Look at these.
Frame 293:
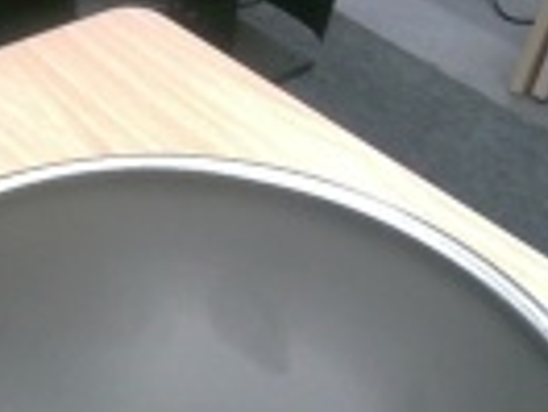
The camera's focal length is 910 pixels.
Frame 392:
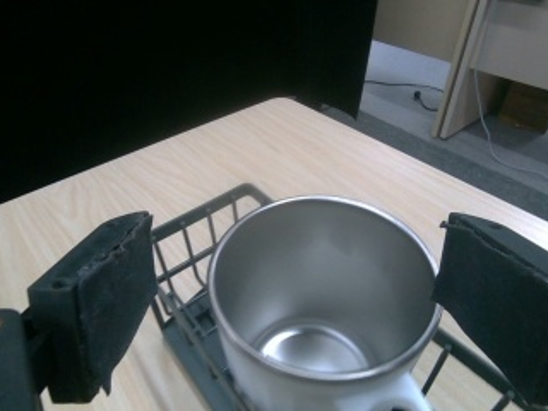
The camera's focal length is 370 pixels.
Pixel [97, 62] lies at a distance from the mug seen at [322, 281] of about 2.7 feet.
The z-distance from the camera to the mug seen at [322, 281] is 0.6 feet.
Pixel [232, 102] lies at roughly 3.7 feet from the camera.
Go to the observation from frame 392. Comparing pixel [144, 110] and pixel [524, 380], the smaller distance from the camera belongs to pixel [524, 380].
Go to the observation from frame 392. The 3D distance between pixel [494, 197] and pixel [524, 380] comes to 1.2 feet.
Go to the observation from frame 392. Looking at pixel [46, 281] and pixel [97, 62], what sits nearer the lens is pixel [46, 281].
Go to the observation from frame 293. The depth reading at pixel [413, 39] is 6.3 feet.
